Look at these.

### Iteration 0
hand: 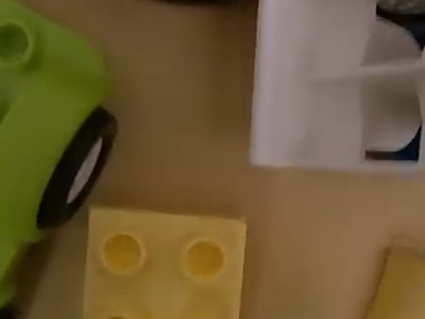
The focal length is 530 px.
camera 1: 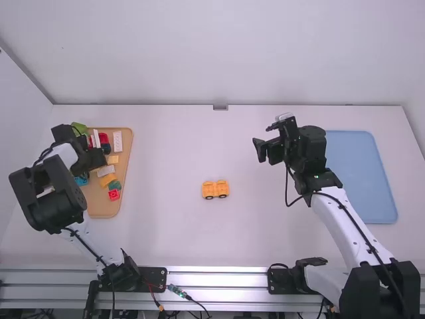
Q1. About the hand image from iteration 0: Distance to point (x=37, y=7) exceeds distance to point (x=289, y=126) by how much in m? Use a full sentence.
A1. The distance from the camera to point (x=37, y=7) exceeds that to point (x=289, y=126) by 0.028 m.


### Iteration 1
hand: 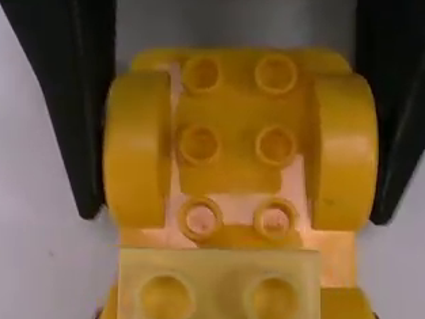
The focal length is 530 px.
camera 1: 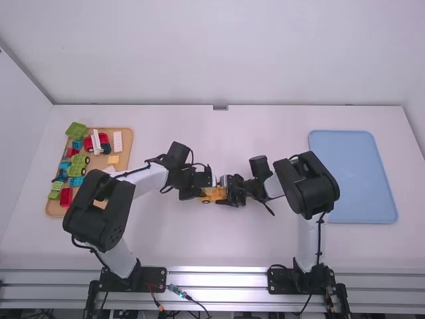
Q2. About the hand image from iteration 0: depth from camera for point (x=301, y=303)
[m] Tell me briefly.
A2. The camera depth at point (x=301, y=303) is 0.127 m.

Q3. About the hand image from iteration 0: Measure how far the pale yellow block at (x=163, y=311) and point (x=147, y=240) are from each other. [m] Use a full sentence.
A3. From the pale yellow block at (x=163, y=311) to point (x=147, y=240) it is 0.015 m.

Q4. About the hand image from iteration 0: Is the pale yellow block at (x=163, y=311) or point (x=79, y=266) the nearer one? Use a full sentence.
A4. Depth-wise, of the pale yellow block at (x=163, y=311) and point (x=79, y=266), the nearer is the pale yellow block at (x=163, y=311).

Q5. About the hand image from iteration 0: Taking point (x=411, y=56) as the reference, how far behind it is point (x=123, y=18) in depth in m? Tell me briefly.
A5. Relative to point (x=411, y=56), point (x=123, y=18) is further back by 0.027 m.

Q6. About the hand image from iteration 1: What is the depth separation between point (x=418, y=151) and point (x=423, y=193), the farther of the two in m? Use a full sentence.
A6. Measured from the camera, point (x=423, y=193) sits behind point (x=418, y=151) by 0.025 m.

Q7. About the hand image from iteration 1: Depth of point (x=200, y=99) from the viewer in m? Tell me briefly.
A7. Point (x=200, y=99) lies at roughly 0.112 m from the camera.

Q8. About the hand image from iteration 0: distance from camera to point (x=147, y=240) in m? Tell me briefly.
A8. Point (x=147, y=240) has a depth from the camera of 0.106 m.

